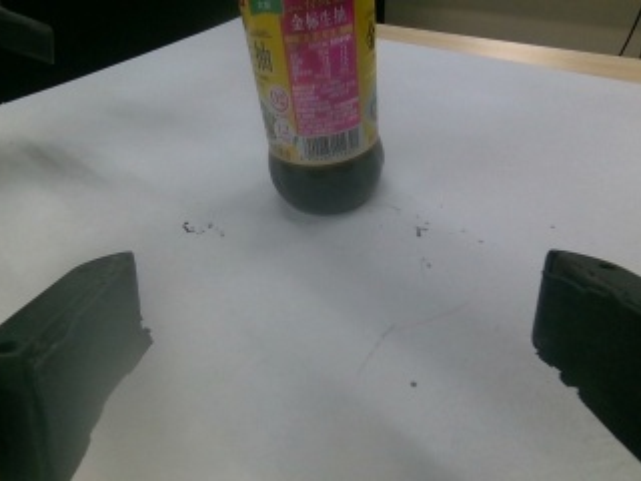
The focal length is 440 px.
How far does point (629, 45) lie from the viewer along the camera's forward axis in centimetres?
120.4

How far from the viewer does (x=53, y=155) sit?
0.345 metres

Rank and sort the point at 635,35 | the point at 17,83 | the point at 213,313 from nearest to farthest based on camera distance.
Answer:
the point at 213,313, the point at 17,83, the point at 635,35

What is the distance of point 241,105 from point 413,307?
262 millimetres

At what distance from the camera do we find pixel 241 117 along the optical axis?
0.356m

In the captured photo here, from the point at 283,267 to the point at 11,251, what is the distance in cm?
17.3

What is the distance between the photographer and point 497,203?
0.235 metres

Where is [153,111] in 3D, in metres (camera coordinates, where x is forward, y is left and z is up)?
(0.390, 0.154, 0.119)

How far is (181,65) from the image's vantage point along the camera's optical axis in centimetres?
48.2

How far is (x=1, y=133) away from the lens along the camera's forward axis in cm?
39.6

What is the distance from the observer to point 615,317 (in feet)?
0.254

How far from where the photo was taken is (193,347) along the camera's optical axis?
184mm

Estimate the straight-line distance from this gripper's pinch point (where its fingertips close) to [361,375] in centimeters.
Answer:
7.0

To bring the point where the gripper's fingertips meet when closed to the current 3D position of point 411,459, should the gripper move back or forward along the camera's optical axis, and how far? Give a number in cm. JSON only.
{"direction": "forward", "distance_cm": 2.9}

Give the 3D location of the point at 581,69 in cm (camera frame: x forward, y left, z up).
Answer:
(39.2, -22.8, 15.0)

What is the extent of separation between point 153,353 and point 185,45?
481mm

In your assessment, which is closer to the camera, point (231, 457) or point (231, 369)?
point (231, 457)

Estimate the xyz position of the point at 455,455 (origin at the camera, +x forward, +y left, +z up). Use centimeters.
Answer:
(14.1, -4.3, -6.9)

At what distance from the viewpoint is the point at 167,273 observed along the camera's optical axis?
22.2 cm

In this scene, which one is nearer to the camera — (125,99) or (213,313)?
(213,313)

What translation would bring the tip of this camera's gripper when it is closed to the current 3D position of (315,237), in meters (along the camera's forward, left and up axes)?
(0.117, 0.005, 0.010)

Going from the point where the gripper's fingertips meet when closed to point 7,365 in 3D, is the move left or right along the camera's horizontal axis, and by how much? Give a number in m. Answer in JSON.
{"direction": "left", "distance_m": 0.039}

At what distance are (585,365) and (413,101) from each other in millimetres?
287

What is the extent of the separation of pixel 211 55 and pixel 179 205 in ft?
0.990

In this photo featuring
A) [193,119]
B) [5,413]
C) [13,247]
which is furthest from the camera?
[193,119]

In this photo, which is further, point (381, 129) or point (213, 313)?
point (381, 129)

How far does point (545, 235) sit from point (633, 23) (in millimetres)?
1318
